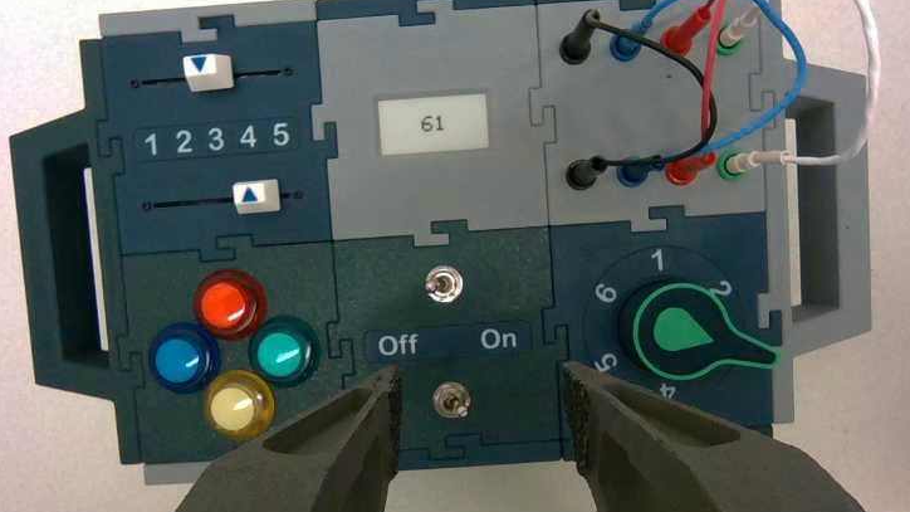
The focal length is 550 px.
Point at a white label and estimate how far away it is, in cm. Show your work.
Pixel: (435, 125)
Edge pixels: (379, 128), (487, 121)
Span in pixels = sqrt((487 - 379)^2 + (128 - 121)^2) = 108 px
True span: about 4.9 cm
Depth = focal length * true span / span in pixels = 550 * 4.9 / 108 = 25.0 cm
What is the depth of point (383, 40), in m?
0.245
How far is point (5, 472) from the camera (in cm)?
34.8
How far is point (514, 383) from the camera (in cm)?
25.2
